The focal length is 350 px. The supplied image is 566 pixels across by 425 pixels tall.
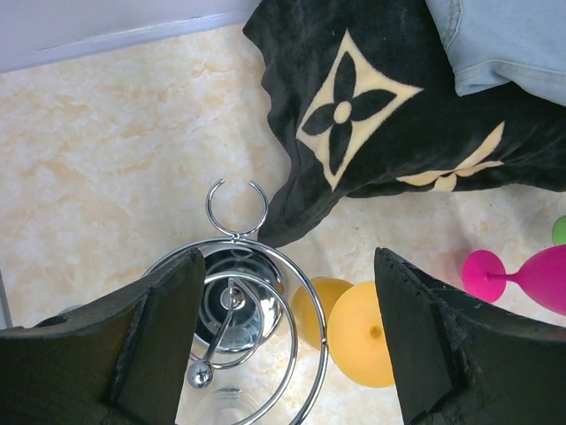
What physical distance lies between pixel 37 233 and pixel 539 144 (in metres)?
0.661

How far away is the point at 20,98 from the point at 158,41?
0.211m

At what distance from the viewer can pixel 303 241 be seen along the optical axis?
19.70 inches

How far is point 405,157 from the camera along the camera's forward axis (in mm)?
393

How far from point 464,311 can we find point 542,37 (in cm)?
37.8

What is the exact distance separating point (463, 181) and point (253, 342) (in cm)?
35.6

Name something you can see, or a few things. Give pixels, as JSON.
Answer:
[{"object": "faint clear glass", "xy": [217, 403]}]

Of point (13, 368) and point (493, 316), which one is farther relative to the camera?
point (493, 316)

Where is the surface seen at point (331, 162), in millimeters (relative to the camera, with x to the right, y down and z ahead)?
(48, -55, 377)

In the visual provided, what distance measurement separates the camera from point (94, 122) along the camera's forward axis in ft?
1.611

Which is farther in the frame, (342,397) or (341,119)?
(342,397)

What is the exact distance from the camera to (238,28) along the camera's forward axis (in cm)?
54.4

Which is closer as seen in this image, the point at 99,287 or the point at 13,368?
the point at 13,368

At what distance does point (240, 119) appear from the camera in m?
0.519

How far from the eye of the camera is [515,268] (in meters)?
0.534

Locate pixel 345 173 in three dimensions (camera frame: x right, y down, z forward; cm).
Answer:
(6.4, -4.4, 38.1)

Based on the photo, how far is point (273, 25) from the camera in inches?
17.84

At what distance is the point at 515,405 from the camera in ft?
0.197
